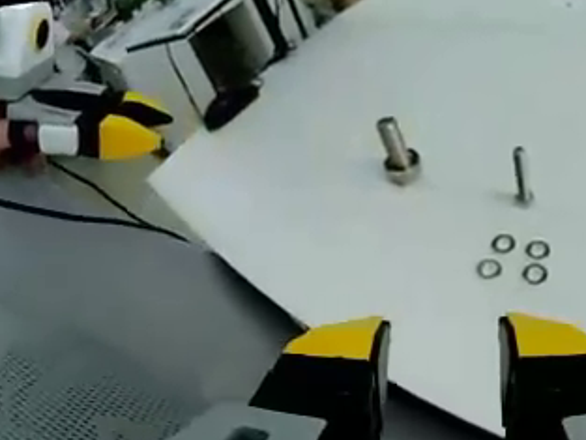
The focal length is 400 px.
The thin threaded stud at (519, 175) has a depth from the camera of 269mm.
Comparing the spot at pixel (558, 145) and the spot at pixel (585, 199), the smaller distance from the camera belongs to the spot at pixel (585, 199).
The vector from the spot at pixel (585, 199) to the thin threaded stud at (519, 175) has a length of 65mm.
From the lens, the spot at pixel (433, 332) is about 269mm away.
The distance from the camera to the spot at pixel (360, 270) is 339mm.
The Euclidean distance from the spot at pixel (433, 332) to the spot at pixel (360, 270) measures 90mm.
Judging by eye, the spot at pixel (377, 308) is 306mm from the camera.
